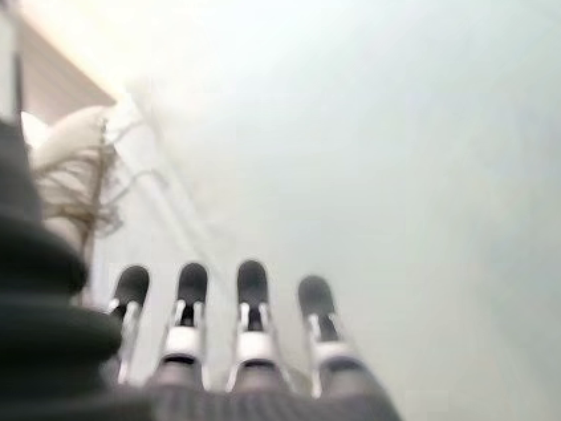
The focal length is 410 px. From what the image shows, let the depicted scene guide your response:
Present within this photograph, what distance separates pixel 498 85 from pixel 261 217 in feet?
0.92

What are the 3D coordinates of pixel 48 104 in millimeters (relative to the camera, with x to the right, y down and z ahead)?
(-1609, -744, 2697)

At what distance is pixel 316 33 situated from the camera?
0.56 meters

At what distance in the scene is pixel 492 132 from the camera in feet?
1.34

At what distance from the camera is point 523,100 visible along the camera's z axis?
398mm

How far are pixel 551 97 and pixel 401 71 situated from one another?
13.3cm

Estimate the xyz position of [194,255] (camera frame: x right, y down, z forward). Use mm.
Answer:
(-128, 66, 599)

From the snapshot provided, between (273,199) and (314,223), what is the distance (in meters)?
0.09

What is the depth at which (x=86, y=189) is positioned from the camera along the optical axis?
1039 millimetres

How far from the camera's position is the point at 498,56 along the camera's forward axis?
414 millimetres

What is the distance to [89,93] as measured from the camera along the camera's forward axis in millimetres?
2943

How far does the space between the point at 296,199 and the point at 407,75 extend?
181mm

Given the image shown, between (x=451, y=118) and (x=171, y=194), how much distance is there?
1.626ft

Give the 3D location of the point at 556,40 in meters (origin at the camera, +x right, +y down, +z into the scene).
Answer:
(0.217, -0.138, 0.394)

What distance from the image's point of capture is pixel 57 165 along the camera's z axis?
113.1 cm

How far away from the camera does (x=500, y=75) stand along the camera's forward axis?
0.41 m

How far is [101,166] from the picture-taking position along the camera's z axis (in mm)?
1214

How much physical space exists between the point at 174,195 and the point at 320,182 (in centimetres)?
33.2
